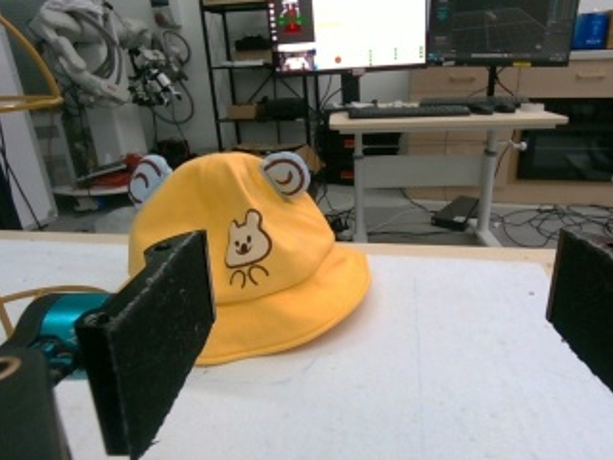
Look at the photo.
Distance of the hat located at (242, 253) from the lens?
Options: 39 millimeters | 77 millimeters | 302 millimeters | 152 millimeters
302 millimeters
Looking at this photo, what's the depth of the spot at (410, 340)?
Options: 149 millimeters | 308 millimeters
308 millimeters
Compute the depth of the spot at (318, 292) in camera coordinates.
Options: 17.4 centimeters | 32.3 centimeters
32.3 centimeters
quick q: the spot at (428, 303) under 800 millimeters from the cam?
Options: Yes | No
Yes
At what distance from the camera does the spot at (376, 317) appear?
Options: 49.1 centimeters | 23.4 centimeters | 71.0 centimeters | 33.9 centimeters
33.9 centimeters
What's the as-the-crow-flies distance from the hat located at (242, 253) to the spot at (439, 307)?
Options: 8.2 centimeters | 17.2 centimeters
17.2 centimeters
